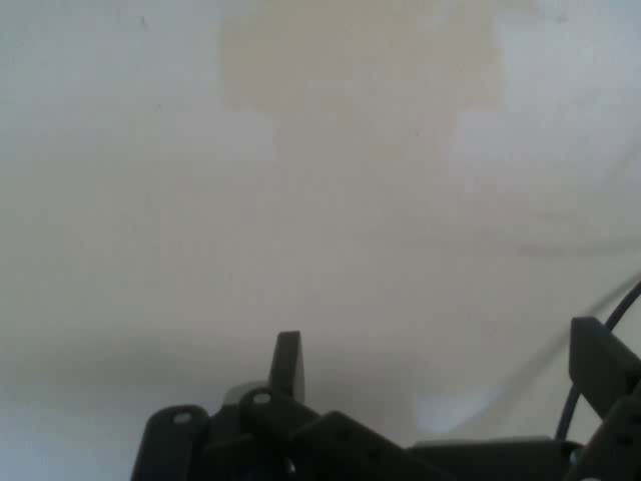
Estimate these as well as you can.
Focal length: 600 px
Operator: Give me the depth of the point at [425, 384].
Robot: Maybe 375 millimeters.
Operator: How far is the point at [570, 125] to the point at [133, 431]?
Robot: It comes to 328 millimeters.
Operator: For this image, determine the depth of the point at [570, 125].
Robot: Somewhere near 355 millimeters.
Operator: Tell me the distance between the camera and the point at [386, 83].
Robot: About 362 millimeters.
Operator: i need the depth for the point at [463, 388]
Robot: 373 millimeters or so.
